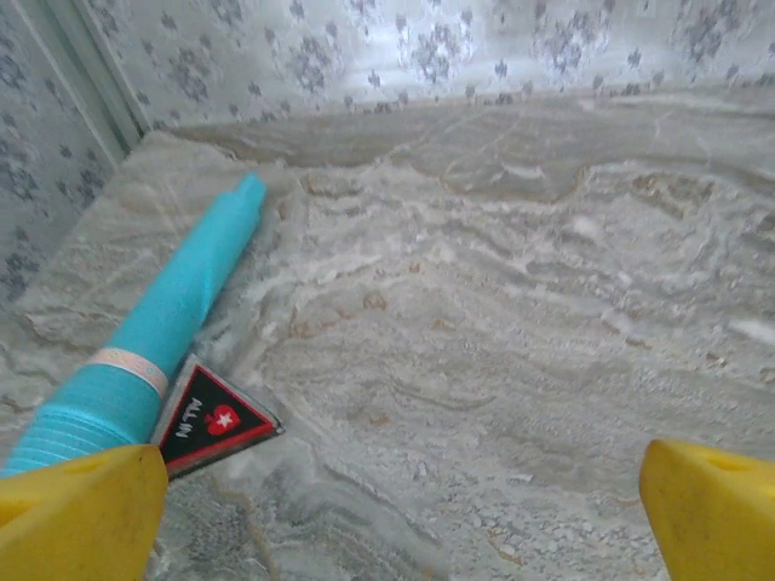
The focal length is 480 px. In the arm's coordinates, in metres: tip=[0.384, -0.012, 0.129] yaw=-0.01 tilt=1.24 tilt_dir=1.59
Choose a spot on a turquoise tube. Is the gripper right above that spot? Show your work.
Turquoise tube: pixel (105, 408)
Where the gripper would land: below the picture
Gap right in the picture ≈ -0.130 m
Gap up in the picture ≈ 0.063 m
Picture right, in the arm's axes = (cos(yaw), sin(yaw)) = (cos(-0.01), sin(-0.01)) = (1.000, -0.010)
Picture up, in the arm's axes = (-sin(yaw), cos(yaw)) = (0.010, 1.000)
Move = gap right * picture right + gap up * picture up = -0.130 * (1.000, -0.010) + 0.063 * (0.010, 1.000) = (-0.129, 0.064) m
Target = tip + move = (0.384, -0.012) + (-0.129, 0.064) = (0.255, 0.052) m
Distance to move = sqrt((-0.129)^2 + 0.064^2) = 0.144 m
Lined up (within 0.02 m)? 0.144 >= 0.02, so no
